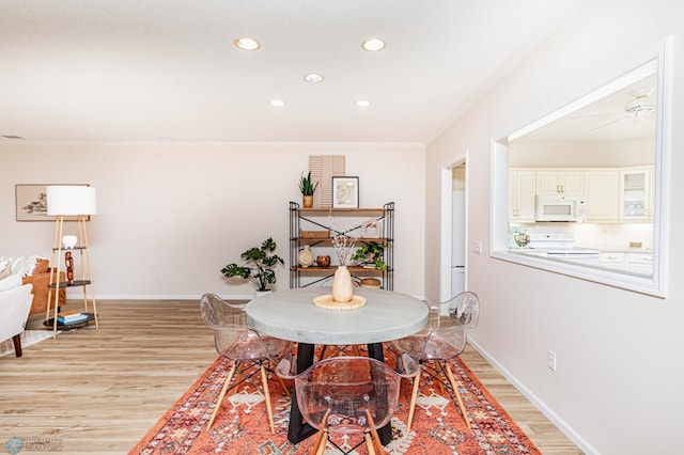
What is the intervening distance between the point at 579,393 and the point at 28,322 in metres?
5.76

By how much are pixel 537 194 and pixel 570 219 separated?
571 mm

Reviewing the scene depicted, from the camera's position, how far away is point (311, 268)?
16.8 ft

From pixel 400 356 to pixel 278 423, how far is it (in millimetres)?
892

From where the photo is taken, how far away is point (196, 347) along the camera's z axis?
349 cm

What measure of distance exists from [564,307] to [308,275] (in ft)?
13.0

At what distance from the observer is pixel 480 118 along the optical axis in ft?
10.8

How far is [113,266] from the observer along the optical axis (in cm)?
550

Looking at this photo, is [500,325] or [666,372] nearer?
[666,372]

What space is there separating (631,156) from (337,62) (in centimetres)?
478

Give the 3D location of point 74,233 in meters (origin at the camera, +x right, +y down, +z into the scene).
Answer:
(-4.33, 0.09, 5.55)

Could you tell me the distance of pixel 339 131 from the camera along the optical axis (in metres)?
4.76

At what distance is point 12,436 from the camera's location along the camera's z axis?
2.04 metres

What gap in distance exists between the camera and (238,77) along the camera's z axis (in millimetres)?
3000

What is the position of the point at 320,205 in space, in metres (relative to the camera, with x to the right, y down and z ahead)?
(-0.35, -0.35, 5.47)

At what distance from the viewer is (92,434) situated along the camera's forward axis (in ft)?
6.81

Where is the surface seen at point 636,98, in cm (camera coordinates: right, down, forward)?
(257, -112, 300)

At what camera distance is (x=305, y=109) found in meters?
3.83

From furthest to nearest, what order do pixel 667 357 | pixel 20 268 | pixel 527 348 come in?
1. pixel 20 268
2. pixel 527 348
3. pixel 667 357

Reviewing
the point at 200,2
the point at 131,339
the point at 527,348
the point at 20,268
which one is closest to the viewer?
the point at 200,2

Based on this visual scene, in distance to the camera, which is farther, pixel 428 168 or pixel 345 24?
pixel 428 168

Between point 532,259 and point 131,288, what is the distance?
18.7 feet
